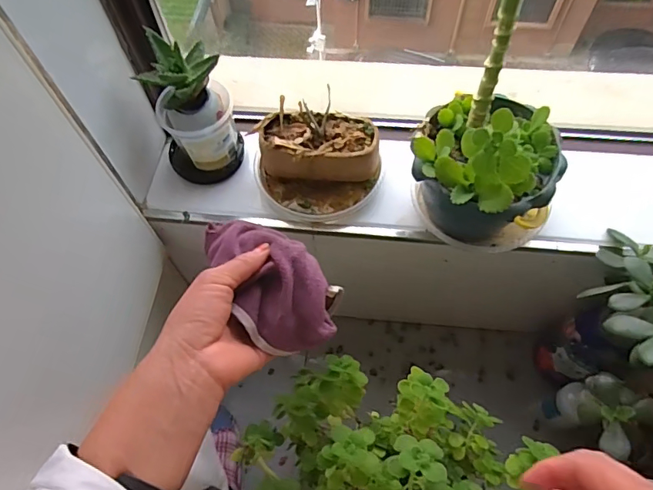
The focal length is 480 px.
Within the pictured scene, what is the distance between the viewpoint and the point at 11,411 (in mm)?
432

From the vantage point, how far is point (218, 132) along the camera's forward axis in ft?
1.832

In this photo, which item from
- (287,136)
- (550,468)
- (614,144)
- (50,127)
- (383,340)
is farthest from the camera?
(383,340)

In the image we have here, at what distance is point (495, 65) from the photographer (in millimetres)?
436

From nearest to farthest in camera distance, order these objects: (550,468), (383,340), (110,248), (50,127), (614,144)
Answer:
1. (550,468)
2. (50,127)
3. (110,248)
4. (614,144)
5. (383,340)

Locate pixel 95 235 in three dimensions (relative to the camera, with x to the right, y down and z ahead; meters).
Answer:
(-0.237, -0.010, 0.488)

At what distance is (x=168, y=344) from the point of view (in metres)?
0.315

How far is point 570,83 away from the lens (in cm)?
69.4

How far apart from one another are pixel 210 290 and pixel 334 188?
0.298 meters

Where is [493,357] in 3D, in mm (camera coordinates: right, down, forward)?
(278, 186, 788)

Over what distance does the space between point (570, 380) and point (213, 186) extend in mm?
568

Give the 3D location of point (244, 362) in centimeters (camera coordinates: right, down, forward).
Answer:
(-5.9, 8.5, 34.4)

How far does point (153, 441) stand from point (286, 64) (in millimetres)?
606

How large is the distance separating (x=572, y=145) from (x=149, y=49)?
61.3cm

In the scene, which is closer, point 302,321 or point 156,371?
point 156,371

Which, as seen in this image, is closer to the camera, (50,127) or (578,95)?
(50,127)

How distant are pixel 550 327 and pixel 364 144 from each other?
455 mm

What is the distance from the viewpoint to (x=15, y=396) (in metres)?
0.434

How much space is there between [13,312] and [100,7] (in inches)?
11.88

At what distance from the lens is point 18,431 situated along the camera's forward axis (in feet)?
1.443

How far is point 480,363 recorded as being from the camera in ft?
2.588

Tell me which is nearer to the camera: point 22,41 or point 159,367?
point 159,367

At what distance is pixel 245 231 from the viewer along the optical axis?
0.403 m
